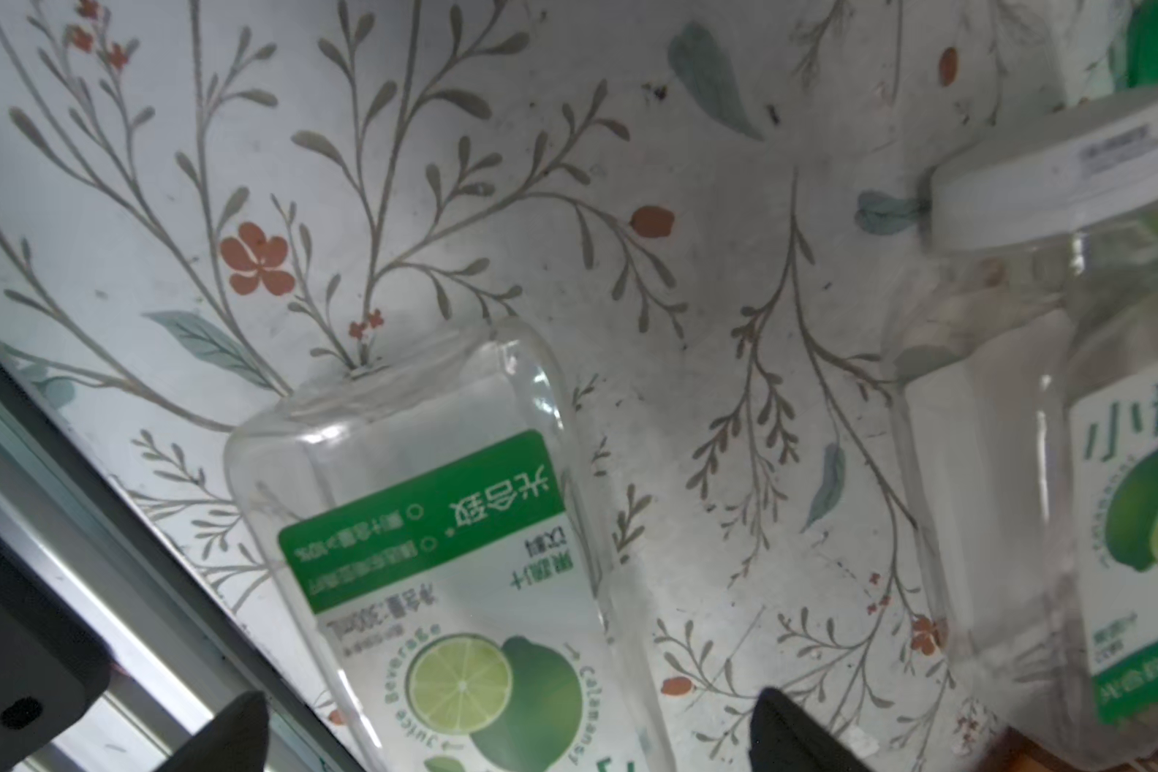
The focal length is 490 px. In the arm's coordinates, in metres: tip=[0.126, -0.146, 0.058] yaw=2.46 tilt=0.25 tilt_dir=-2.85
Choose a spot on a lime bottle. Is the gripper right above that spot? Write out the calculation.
Lime bottle: at (449, 607)
Where the gripper would land: (496, 689)
Gap right in the picture ≈ -0.009 m
Gap up in the picture ≈ 0.018 m
Picture right, in the arm's axes = (cos(yaw), sin(yaw)) = (cos(2.46), sin(2.46)) = (-0.777, 0.630)
Picture up, in the arm's axes = (-sin(yaw), cos(yaw)) = (-0.630, -0.777)
Move = gap right * picture right + gap up * picture up = -0.009 * (-0.777, 0.630) + 0.018 * (-0.630, -0.777) = (-0.004, -0.020) m
Goal = tip + move = (0.126, -0.146) + (-0.004, -0.020) = (0.122, -0.166) m
Length of the move = sqrt((-0.004)^2 + (-0.020)^2) = 0.02040 m
Lined up (within 0.02 m)? 0.02040 >= 0.02, so no
